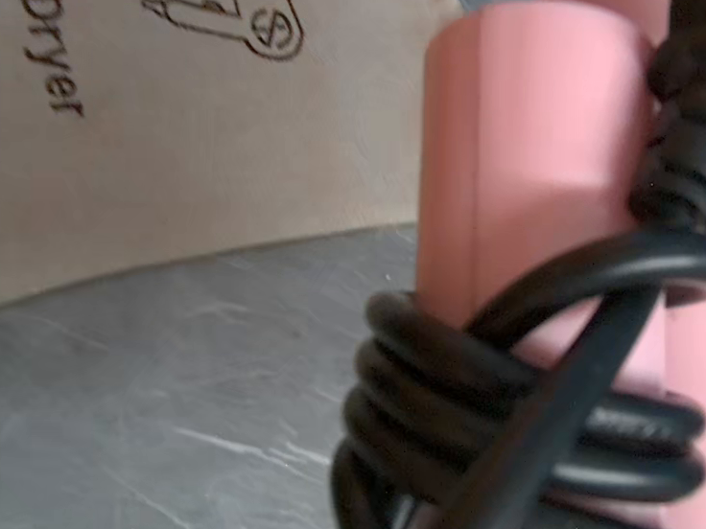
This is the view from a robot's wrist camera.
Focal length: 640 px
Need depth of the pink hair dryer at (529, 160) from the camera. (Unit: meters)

0.073 meters

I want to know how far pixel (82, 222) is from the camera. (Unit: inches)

10.9 inches

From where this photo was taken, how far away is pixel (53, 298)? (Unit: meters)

0.270 meters

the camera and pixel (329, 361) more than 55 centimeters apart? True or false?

false

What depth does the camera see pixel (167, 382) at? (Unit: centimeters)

27.1 centimeters

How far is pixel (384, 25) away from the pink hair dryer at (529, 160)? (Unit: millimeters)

277 millimeters

